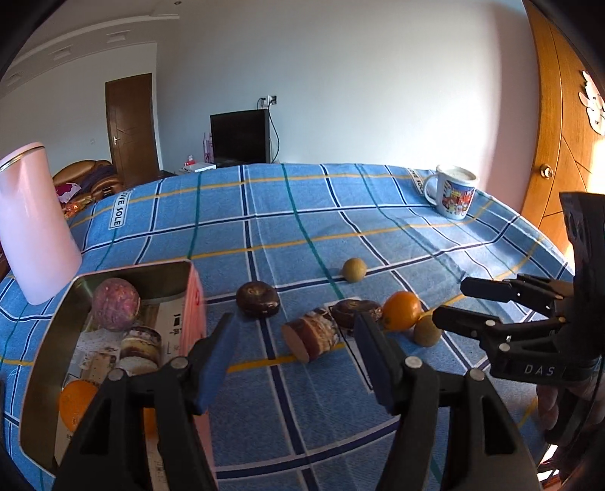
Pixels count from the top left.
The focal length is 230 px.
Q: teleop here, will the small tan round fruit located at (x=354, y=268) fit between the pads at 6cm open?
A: yes
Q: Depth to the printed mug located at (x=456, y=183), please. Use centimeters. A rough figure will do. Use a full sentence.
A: Looking through the camera, the printed mug located at (x=456, y=183) is about 35cm away.
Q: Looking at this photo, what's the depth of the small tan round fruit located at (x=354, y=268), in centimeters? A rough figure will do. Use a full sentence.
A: Relative to the camera, the small tan round fruit located at (x=354, y=268) sits at a depth of 23cm.
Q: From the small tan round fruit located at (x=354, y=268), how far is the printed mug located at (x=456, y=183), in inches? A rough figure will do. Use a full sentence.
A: Measured in 3D, the distance from the small tan round fruit located at (x=354, y=268) to the printed mug located at (x=456, y=183) is 12in.
